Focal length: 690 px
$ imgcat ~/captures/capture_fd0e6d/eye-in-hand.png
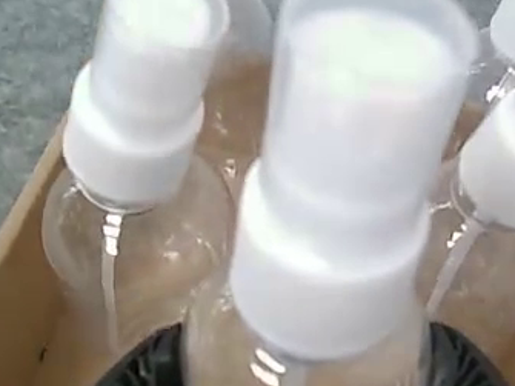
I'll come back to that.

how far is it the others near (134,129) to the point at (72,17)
0.204 m
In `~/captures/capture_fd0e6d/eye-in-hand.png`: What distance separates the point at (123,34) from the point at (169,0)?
0.009 m
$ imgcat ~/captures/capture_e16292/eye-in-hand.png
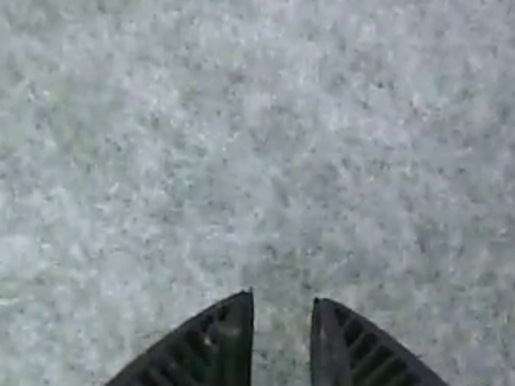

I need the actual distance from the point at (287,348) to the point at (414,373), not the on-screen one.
0.066 m
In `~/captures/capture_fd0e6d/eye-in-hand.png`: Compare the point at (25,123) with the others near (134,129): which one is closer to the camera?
The others near (134,129)
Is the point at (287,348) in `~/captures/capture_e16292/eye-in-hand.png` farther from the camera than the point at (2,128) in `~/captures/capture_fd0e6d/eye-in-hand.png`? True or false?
False
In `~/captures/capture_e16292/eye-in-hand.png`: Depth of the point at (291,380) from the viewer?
0.171 m
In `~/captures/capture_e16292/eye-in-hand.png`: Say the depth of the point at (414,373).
0.109 m
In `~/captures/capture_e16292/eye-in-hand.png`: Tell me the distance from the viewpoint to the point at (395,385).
0.108 m
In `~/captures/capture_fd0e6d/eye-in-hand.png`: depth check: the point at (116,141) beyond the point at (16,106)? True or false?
False
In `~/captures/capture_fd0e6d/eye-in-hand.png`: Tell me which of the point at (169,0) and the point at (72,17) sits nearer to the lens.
The point at (169,0)
